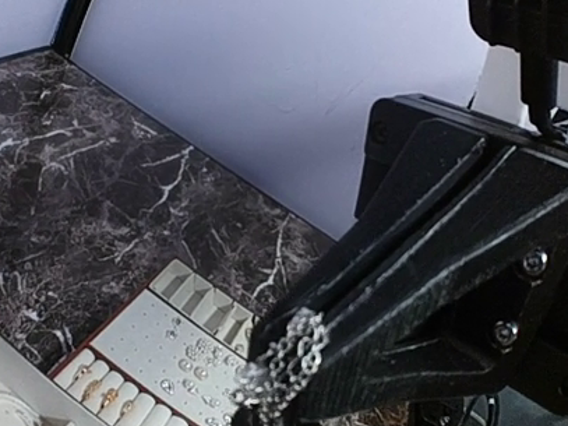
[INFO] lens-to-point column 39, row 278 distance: 39.2 centimetres.
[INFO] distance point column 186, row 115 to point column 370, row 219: 70.3 centimetres.
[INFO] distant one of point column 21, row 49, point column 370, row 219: Point column 21, row 49.
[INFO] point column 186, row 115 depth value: 76.1 centimetres.
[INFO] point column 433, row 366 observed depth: 10.4 centimetres.
